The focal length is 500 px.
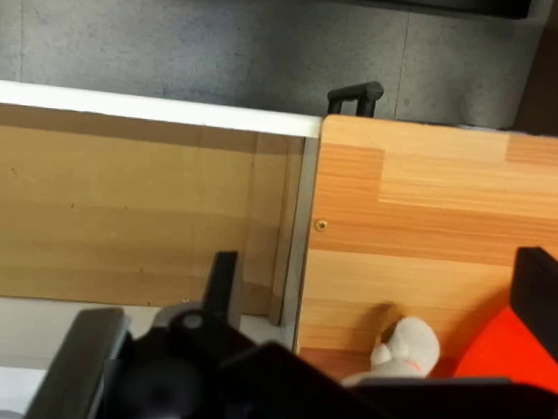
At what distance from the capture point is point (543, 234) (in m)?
0.296

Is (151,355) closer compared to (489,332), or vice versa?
(151,355)

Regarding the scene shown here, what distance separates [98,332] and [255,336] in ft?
0.916

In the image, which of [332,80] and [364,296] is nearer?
[364,296]

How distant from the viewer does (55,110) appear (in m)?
0.365

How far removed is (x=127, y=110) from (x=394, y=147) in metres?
0.169

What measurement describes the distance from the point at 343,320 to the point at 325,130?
114mm

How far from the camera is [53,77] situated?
860 millimetres

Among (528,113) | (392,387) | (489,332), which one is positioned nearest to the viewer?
(392,387)

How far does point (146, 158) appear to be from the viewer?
376mm

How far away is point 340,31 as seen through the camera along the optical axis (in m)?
0.856

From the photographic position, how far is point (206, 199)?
38.5 centimetres

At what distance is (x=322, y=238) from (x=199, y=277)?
0.470 feet

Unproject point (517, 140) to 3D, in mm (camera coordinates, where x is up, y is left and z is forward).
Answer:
(40, -137, 286)

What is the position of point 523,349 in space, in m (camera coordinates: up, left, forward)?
(-0.086, -0.151, 0.306)

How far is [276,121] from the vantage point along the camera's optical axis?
0.311 metres

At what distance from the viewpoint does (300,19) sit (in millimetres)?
852

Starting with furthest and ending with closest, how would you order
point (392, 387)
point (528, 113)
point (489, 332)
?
1. point (528, 113)
2. point (489, 332)
3. point (392, 387)

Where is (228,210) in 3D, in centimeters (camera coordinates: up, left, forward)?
(-0.1, 3.8, 38.7)

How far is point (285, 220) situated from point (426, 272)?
0.123 meters

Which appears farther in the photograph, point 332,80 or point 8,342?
point 332,80

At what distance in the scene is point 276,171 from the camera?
1.241 ft

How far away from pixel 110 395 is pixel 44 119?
32.4 centimetres
